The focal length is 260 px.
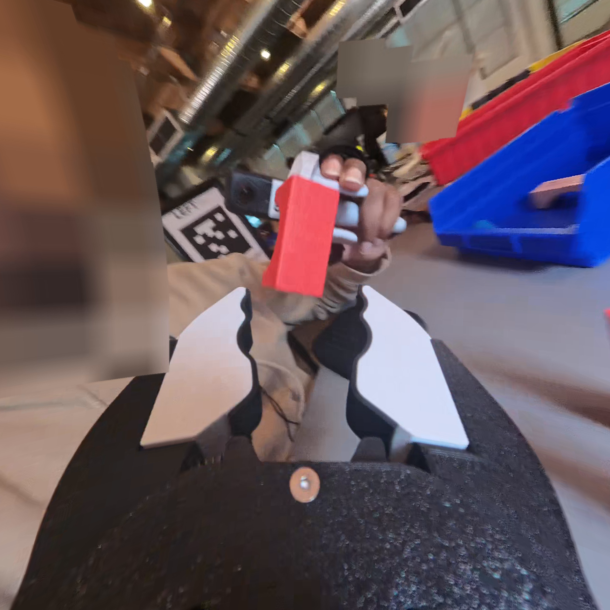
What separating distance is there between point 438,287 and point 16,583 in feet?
1.66

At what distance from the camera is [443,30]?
15.191 feet

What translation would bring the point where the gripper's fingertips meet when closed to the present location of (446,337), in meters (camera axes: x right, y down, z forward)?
(0.164, 0.046, 0.152)

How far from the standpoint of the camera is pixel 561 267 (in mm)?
282

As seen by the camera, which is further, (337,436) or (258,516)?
(337,436)

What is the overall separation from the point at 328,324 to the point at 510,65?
22.627 ft

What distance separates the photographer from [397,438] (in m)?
0.06

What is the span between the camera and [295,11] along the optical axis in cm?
296.0

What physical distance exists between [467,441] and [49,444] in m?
0.34

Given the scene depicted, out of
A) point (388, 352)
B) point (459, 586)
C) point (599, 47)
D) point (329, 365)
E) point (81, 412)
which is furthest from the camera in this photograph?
point (599, 47)

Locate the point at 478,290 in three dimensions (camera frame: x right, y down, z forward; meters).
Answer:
(0.223, -0.019, 0.329)

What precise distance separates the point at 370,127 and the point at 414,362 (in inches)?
142.19

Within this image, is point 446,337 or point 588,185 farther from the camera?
point 446,337

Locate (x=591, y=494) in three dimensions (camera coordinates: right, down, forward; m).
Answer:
(0.160, 0.106, 0.143)

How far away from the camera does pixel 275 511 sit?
0.151ft

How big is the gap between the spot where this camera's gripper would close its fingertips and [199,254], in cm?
64.4

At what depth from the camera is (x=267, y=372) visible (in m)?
0.34

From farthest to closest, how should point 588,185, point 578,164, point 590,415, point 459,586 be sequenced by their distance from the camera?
point 578,164
point 588,185
point 590,415
point 459,586

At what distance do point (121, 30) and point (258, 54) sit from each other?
1.46m

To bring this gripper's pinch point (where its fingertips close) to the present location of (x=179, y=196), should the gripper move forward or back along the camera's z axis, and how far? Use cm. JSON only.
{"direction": "forward", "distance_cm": 52.8}

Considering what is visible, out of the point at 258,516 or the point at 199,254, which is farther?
the point at 199,254

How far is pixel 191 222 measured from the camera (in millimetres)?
689

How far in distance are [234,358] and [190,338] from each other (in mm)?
20

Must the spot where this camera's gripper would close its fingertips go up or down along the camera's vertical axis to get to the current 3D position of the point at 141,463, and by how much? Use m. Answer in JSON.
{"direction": "down", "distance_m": 0.043}

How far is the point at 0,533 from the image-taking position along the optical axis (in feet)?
0.61

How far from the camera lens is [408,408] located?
0.222ft

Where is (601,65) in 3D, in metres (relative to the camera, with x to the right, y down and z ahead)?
(0.593, -0.478, 0.511)
